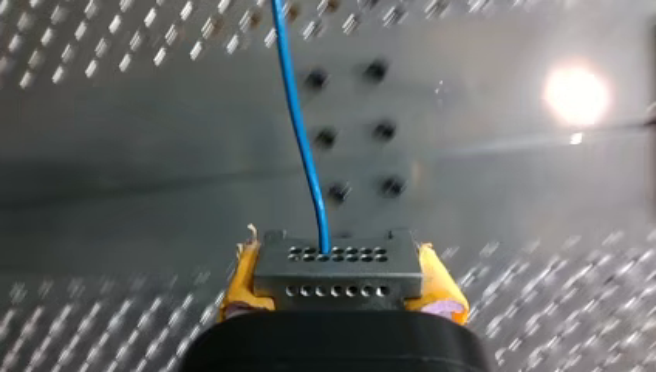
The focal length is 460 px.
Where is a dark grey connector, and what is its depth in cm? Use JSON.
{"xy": [339, 262], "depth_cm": 11.5}
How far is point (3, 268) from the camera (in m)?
0.284
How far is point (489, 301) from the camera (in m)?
0.249
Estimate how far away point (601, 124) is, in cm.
22.3
